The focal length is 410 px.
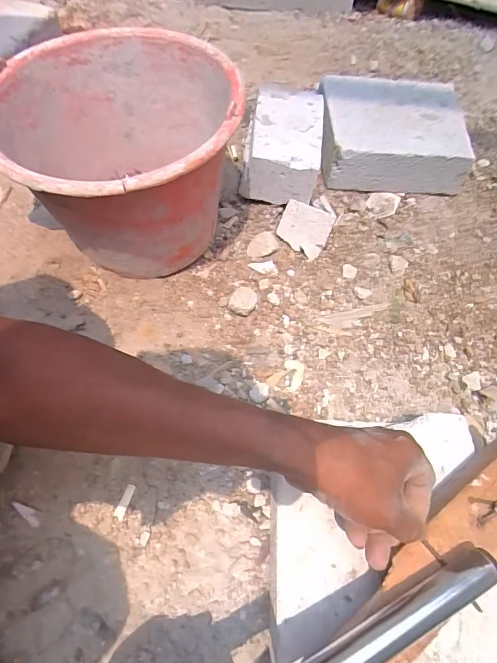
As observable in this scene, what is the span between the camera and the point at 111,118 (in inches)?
22.20

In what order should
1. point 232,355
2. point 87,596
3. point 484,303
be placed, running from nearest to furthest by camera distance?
point 87,596 → point 232,355 → point 484,303

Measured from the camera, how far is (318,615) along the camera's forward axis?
337 mm

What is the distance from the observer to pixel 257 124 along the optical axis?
1.940 ft

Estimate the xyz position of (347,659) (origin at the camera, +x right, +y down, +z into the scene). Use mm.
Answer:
(65, 217, 268)

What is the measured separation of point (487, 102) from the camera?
2.486 ft

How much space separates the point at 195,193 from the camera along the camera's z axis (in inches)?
16.71

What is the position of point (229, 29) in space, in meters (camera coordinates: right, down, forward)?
(-0.041, -0.653, 0.879)

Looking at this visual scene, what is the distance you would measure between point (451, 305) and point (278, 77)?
0.536 m

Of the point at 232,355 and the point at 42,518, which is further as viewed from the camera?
the point at 232,355

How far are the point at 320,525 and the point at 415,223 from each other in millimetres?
469

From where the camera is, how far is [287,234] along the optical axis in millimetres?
594

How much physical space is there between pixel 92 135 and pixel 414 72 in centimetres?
60.7

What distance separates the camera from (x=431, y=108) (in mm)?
628

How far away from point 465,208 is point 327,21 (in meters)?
0.530

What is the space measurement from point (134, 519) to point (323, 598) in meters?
0.204

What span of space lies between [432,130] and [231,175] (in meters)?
0.312

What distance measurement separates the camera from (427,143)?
0.597 metres

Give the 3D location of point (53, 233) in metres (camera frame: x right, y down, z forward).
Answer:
(-0.281, -0.142, 0.587)

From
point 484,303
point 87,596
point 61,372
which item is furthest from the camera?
point 484,303

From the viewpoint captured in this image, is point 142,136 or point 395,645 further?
point 142,136

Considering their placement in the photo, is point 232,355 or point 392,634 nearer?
point 392,634

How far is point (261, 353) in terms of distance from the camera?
0.517m
